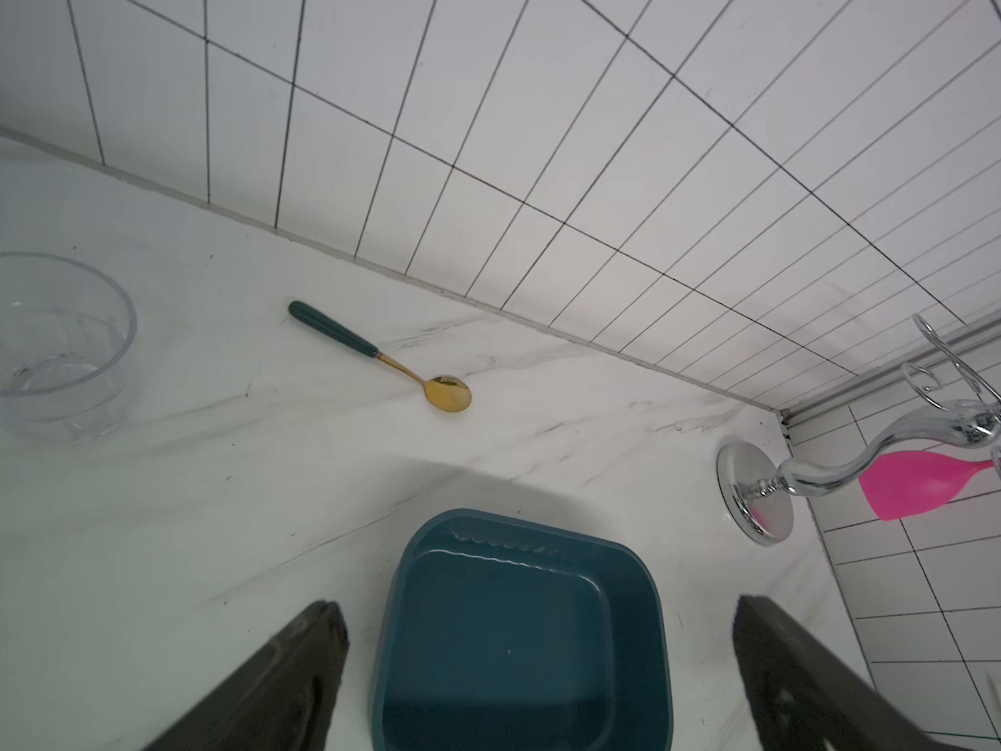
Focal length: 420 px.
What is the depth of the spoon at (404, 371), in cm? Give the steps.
Real size: about 18.5 cm
Edge pixels: (293, 317), (469, 403)
Apparent size = sqrt((469 - 293)^2 + (403 - 317)^2) = 196 px
Depth = focal length * real size / apparent size = 420 * 18.5 / 196 = 39.6 cm
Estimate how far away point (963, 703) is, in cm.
58.7
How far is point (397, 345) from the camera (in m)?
0.442
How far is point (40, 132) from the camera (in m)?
0.352
